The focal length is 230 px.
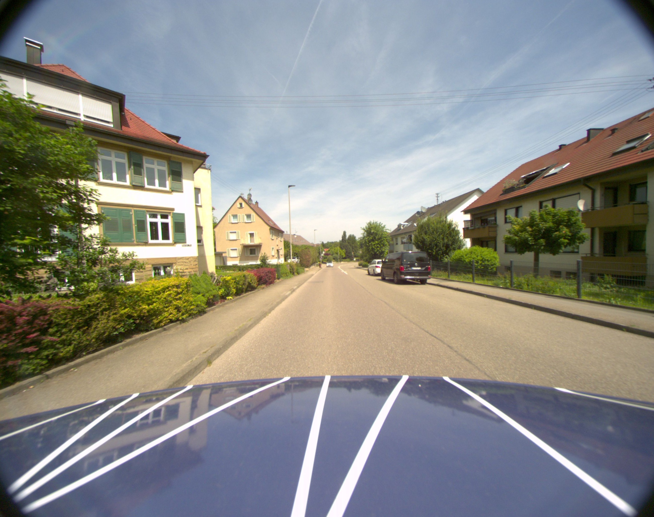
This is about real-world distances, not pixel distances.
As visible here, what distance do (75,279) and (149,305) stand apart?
3.98 ft

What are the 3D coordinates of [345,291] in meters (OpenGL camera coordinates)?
(0.83, -1.54, -11.47)

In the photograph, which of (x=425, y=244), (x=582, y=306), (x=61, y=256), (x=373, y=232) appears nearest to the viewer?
(x=61, y=256)

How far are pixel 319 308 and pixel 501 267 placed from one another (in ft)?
70.2

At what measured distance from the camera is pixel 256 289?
36.0ft

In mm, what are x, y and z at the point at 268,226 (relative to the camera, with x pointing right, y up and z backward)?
(-9531, 5455, -36609)

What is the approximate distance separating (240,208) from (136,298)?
3517 cm

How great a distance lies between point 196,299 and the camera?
5.96m

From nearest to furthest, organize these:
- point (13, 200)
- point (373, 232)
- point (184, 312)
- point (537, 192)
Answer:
point (13, 200) < point (184, 312) < point (537, 192) < point (373, 232)

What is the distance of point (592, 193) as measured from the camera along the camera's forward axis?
13.9 metres

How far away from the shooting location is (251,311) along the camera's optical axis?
22.9 ft

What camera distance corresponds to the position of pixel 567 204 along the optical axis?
15.6 m

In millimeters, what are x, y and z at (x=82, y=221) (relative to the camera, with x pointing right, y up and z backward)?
(-3650, 586, -3409)

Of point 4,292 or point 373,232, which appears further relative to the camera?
point 373,232

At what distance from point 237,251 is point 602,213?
126 ft

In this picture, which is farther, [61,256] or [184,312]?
[184,312]

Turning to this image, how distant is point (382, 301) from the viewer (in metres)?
8.73

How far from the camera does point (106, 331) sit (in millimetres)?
3496

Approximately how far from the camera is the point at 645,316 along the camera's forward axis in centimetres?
537

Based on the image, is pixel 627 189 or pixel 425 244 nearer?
pixel 627 189

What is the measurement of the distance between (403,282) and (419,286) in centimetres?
259

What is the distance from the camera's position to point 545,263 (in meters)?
17.1

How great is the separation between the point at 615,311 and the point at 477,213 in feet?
69.9
